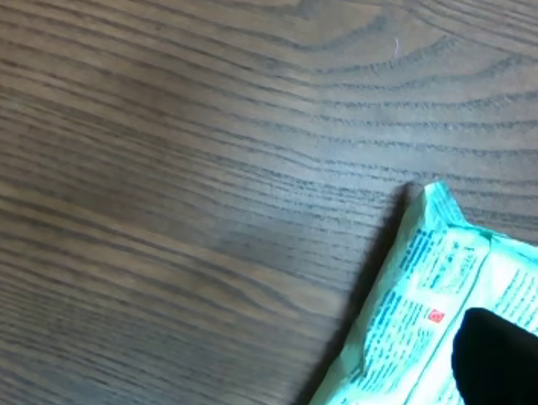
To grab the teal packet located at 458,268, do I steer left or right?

Right.

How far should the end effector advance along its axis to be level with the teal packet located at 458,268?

7.6 centimetres.

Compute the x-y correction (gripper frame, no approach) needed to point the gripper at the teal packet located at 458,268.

Right 9.2 centimetres, then down 4.6 centimetres.

